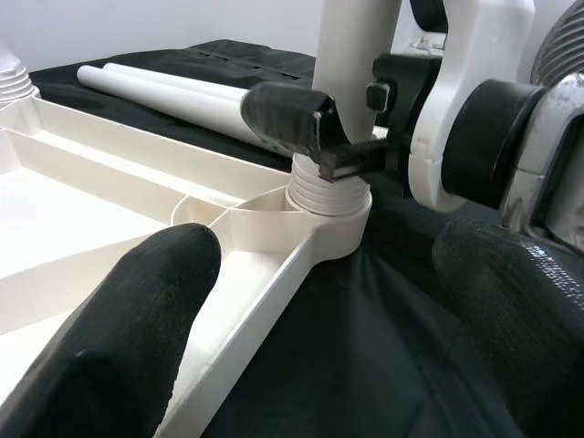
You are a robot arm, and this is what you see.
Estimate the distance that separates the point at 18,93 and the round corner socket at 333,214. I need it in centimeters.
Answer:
25.8
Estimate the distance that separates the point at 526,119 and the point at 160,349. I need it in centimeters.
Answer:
11.8
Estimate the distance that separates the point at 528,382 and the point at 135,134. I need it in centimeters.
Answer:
26.5
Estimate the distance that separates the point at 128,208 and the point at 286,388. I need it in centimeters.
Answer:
15.0
